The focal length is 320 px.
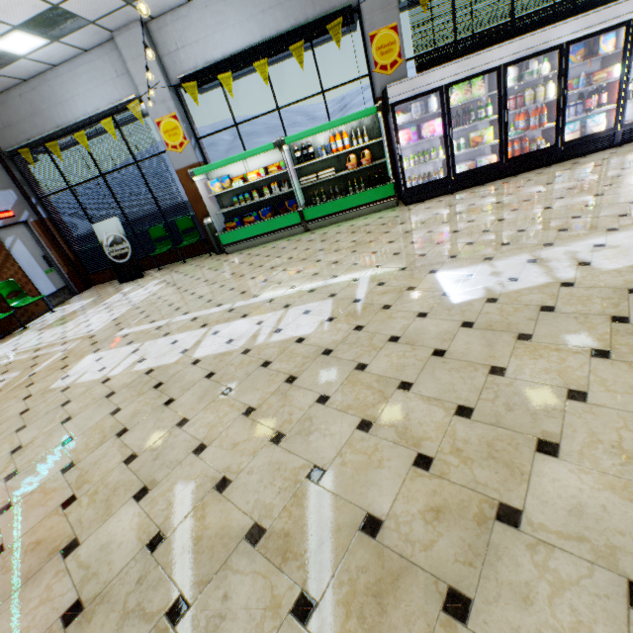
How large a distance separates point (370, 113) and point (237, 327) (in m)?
5.24

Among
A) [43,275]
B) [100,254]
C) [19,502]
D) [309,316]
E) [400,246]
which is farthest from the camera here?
[100,254]

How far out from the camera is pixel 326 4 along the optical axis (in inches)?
253

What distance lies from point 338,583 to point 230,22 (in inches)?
365

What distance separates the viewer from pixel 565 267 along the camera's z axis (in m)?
3.05

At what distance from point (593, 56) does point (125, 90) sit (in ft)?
31.6

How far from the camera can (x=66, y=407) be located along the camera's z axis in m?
3.54

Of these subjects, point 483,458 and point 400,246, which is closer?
point 483,458

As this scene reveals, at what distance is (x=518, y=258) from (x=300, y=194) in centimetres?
577

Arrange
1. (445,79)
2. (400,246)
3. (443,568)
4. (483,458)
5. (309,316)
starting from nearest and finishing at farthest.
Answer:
(443,568) → (483,458) → (309,316) → (400,246) → (445,79)

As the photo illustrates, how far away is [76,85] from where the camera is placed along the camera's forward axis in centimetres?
747

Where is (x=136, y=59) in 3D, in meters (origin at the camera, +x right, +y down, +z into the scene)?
(-3.93, -5.61, 6.92)

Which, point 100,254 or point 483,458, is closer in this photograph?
point 483,458

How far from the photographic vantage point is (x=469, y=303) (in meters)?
3.00

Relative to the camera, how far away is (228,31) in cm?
675

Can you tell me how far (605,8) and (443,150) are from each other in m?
3.04

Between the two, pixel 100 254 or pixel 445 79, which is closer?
pixel 445 79

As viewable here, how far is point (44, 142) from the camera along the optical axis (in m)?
8.23

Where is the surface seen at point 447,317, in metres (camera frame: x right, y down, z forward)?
(1.20, 0.01, 2.90)

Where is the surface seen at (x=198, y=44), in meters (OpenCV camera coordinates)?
(-2.58, -5.94, 6.90)

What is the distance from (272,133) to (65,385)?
8824cm

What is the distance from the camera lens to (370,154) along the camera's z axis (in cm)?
707

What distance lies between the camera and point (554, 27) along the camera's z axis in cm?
546
